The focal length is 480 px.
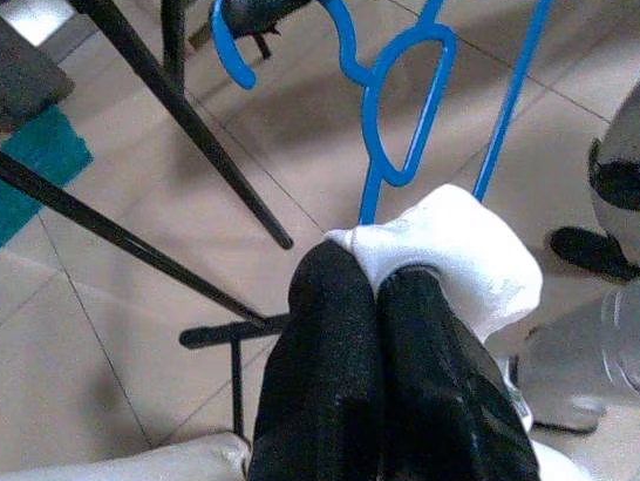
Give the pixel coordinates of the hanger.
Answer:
(415, 123)

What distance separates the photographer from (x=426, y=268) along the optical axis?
0.290 ft

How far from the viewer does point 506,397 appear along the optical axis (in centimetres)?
6.6

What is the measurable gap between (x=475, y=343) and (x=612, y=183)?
1.791 ft

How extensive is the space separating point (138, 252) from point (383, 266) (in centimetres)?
58.8

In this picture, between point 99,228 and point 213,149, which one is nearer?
point 99,228

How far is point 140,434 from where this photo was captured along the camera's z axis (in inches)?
38.17

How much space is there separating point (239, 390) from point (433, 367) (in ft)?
3.054

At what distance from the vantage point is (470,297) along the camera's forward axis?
97mm

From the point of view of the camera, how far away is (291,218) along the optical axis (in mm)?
1044

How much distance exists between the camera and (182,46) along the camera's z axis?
26.82 inches

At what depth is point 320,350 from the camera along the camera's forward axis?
0.065 metres

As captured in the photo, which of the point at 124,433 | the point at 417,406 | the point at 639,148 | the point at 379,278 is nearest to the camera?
the point at 417,406

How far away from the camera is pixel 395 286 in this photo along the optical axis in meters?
0.080

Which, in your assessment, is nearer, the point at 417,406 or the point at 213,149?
the point at 417,406

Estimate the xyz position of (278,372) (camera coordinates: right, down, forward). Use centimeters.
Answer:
(-0.6, 1.9, 7.0)

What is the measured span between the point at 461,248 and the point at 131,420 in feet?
3.451

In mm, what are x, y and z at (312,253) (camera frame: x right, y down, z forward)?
(-2, 3, 93)
